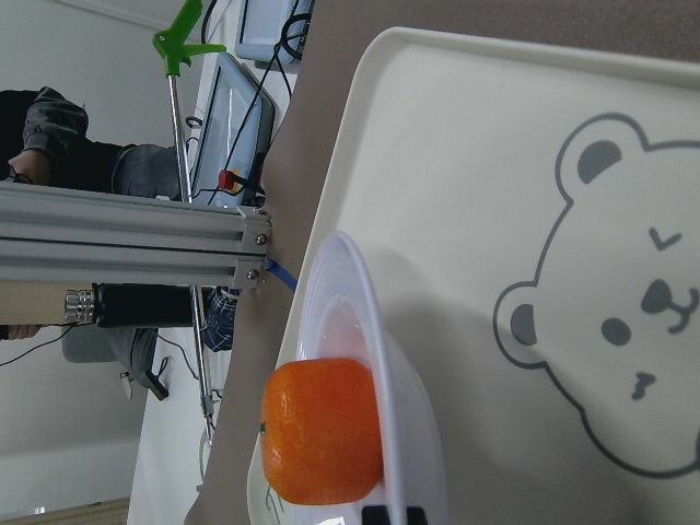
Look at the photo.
What depth does the camera see the surface at column 201, row 214 at, in centimeters? Number only.
40.1
Which is the far one, the surface at column 649, row 354 or the surface at column 489, row 264?
surface at column 489, row 264
camera to the surface at column 456, row 171 distance pls
[centimeters] Number only.
24.9
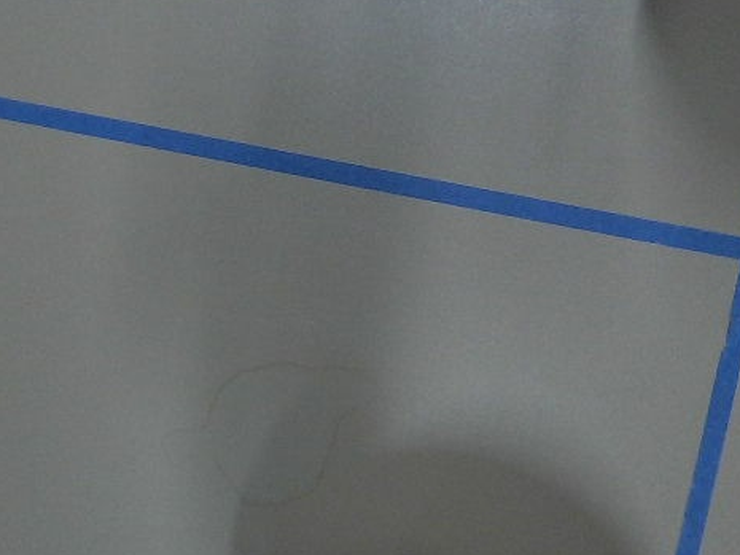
What depth does the camera see the surface at column 557, row 42 at, in centimeters? Number only.
32.7
camera to the surface at column 56, row 107 distance pls
[centimeters] Number only.
34.5
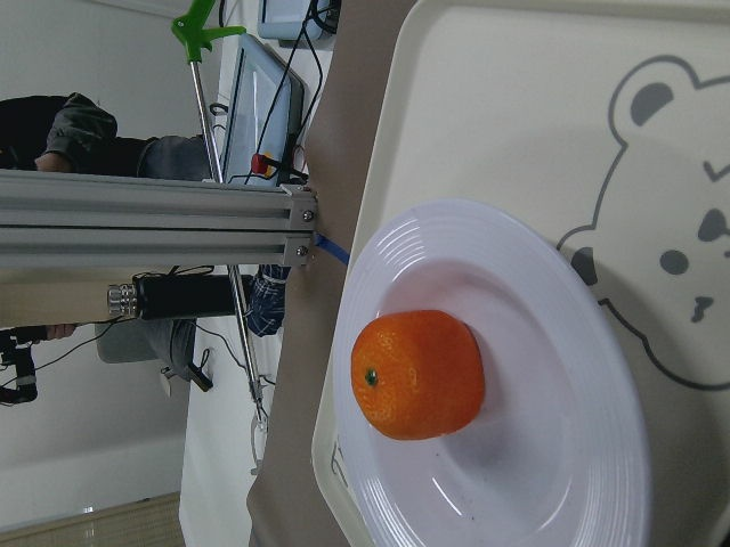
What depth does the camera see the surface at column 307, row 90 at, in centimeters? Number only.
69.7
camera to the surface at column 552, row 411 distance pls
[centimeters] Number only.
24.6
